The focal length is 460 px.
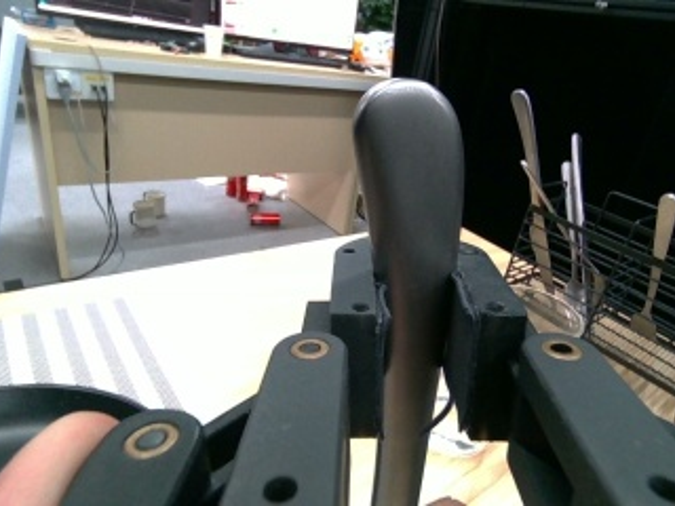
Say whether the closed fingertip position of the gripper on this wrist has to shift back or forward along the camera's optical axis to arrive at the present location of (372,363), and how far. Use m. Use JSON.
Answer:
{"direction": "back", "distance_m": 0.033}

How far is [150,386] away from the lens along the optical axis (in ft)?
1.12

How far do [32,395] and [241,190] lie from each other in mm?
2210

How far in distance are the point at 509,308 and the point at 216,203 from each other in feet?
7.75

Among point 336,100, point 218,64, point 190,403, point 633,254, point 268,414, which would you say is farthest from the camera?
point 336,100

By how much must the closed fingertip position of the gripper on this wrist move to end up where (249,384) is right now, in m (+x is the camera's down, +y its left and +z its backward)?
(0.094, 0.084, -0.245)

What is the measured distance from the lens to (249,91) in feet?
5.38

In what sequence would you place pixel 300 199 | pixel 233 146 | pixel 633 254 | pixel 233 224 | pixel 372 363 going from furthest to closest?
pixel 300 199, pixel 233 224, pixel 233 146, pixel 633 254, pixel 372 363

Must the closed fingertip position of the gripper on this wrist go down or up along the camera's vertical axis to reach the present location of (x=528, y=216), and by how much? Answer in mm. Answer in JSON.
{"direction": "up", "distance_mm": 45}

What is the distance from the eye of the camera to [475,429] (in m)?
0.08

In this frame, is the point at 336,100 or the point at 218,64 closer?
the point at 218,64

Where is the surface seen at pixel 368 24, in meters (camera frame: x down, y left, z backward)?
(-1.114, -0.152, -2.215)

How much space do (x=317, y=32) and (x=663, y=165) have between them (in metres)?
1.51

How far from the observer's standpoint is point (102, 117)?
55.25 inches

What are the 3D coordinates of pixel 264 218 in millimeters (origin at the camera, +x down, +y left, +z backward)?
(-164, 339, -2195)

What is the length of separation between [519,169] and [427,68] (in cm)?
45.5

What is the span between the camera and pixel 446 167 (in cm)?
8.3

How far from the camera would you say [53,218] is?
151.3 centimetres

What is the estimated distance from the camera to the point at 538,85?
1.29 m

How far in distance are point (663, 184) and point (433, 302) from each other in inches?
49.19

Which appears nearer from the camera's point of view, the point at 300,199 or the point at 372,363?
the point at 372,363

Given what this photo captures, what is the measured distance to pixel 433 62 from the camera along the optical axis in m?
1.48

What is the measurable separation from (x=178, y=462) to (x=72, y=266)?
6.030ft

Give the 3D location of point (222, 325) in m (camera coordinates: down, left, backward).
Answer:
(0.065, 0.102, -0.419)

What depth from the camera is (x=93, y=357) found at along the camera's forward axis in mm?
363

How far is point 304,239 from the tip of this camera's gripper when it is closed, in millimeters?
2015

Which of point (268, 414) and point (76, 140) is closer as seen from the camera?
point (268, 414)
